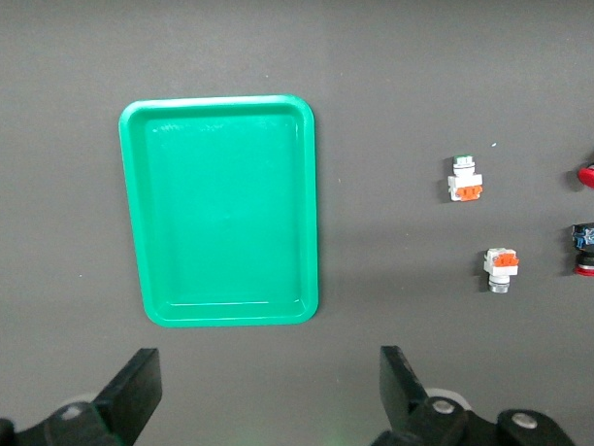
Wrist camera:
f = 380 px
<question>At which pixel can you see the green tray, and how far away, in inches?</question>
<answer>(218, 211), 22 inches</answer>
<question>I want to know how far the point at (312, 323) is from the point at (101, 414). No need to be exact.</question>
<answer>The vector from the point at (312, 323) to the point at (101, 414) has a length of 20 inches.</answer>
<question>I need to know: is the point at (297, 380) over 20 inches from the camera? (yes/no)</question>
<answer>yes</answer>
